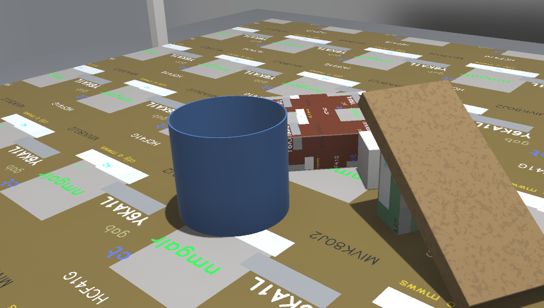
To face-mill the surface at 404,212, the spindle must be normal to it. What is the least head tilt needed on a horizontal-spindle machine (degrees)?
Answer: 0
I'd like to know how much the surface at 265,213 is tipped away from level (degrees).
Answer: 90
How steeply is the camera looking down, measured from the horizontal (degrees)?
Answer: 25
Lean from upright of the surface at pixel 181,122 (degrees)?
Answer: 0
